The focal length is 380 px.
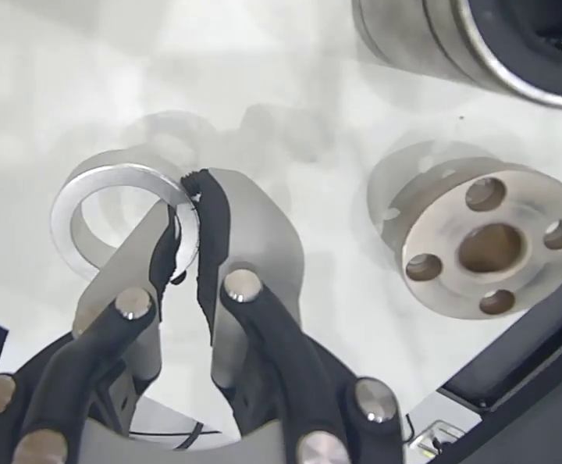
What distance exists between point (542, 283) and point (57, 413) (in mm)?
151

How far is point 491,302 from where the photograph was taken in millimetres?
151

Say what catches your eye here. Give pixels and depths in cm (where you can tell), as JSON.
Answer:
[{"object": "flanged metal hub", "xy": [490, 251], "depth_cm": 14.1}, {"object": "flat metal ring", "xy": [101, 197]}]

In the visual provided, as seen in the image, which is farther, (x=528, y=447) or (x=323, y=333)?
(x=528, y=447)

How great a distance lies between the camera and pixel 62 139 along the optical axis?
0.133 m

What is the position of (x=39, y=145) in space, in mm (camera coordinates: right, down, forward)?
(-100, -35, 134)

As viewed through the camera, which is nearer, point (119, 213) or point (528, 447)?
point (119, 213)

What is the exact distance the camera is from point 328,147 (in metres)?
0.140

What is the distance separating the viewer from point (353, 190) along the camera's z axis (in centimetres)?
14.9

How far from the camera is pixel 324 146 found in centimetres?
14.0

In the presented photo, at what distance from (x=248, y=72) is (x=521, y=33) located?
0.277ft

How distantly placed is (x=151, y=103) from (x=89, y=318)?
0.277 ft

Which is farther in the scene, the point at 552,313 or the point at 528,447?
the point at 552,313

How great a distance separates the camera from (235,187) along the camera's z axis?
0.373 feet

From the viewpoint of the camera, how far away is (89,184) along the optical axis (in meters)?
0.108

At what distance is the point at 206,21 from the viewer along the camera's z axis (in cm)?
11.7

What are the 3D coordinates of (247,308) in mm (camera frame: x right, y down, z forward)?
(-8, 17, 86)

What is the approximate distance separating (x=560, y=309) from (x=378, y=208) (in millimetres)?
886
